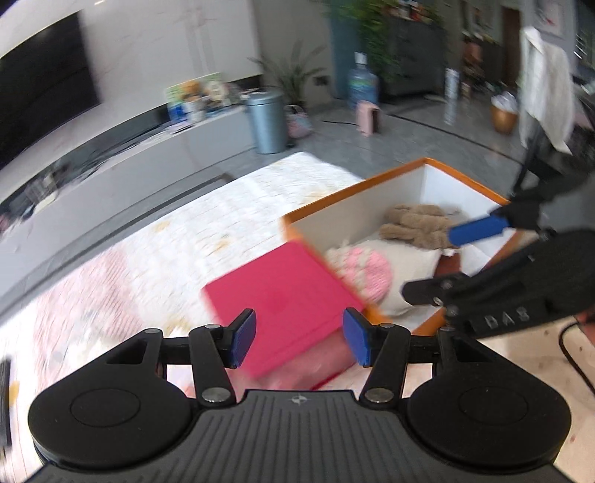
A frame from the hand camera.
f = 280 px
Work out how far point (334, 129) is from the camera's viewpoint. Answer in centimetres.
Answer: 195.1 cm
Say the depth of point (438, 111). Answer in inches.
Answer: 87.2 in
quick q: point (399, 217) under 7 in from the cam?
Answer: nope
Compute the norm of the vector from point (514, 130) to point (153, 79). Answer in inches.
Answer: 115.6 in
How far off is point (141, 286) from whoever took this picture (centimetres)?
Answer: 40.9 cm
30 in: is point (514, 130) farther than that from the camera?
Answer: yep
